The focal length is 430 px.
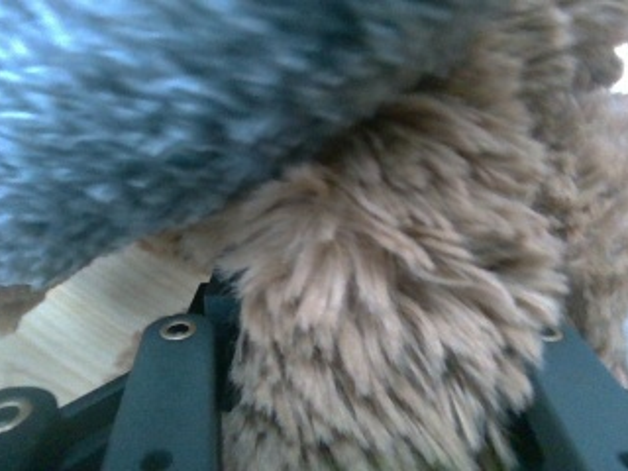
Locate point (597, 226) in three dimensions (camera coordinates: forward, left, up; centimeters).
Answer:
(8.5, -5.6, 0.2)

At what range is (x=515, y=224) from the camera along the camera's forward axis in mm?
70

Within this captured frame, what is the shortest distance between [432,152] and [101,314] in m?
0.141

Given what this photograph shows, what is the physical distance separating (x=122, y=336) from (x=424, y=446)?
12.3 cm

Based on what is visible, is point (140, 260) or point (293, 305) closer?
point (293, 305)

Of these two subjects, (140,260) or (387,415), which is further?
(140,260)

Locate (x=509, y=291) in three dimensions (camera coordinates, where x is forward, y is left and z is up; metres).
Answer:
(0.069, -0.031, -0.009)

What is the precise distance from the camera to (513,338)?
66mm

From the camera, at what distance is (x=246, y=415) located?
66 mm

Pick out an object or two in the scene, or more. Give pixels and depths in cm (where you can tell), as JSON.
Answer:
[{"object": "grey fabric", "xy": [79, 118]}, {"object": "brown plush", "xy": [393, 295], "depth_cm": 6.7}]

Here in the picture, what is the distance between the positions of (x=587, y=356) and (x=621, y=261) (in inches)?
1.17

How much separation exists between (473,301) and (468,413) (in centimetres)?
1.7

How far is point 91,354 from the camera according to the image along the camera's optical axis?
5.84 inches

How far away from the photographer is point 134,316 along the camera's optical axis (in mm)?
156

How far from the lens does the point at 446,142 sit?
7.3cm

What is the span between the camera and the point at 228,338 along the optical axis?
0.242ft

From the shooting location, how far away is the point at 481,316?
6.7 centimetres
